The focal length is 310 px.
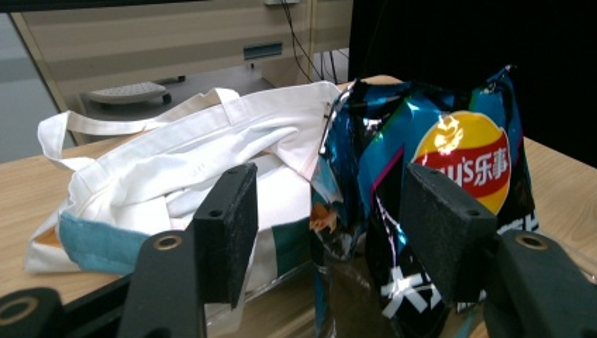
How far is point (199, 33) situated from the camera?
1.328 m

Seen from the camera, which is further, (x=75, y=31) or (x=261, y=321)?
(x=75, y=31)

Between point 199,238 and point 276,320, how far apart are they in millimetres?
212

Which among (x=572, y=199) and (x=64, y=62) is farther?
(x=64, y=62)

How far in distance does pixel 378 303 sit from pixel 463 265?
0.193ft

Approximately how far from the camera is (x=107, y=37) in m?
1.173

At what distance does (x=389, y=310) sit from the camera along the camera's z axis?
11.1cm

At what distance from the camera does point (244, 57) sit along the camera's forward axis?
1.483 metres

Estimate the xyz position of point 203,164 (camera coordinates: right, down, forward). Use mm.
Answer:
(-112, -6, 359)

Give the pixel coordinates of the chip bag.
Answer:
[451,175]

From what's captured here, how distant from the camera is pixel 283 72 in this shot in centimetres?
187.6

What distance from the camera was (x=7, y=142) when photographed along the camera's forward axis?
44.17 inches

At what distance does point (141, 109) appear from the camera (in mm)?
1772

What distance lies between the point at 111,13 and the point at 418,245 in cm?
142.1

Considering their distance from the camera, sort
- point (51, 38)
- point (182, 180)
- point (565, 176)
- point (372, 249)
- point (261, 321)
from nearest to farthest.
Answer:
point (372, 249), point (261, 321), point (182, 180), point (565, 176), point (51, 38)

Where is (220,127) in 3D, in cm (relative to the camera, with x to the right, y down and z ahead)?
(-9.7, -5.2, 37.9)

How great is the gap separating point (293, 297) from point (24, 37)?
4.456 feet

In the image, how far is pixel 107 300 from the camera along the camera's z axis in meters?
0.062
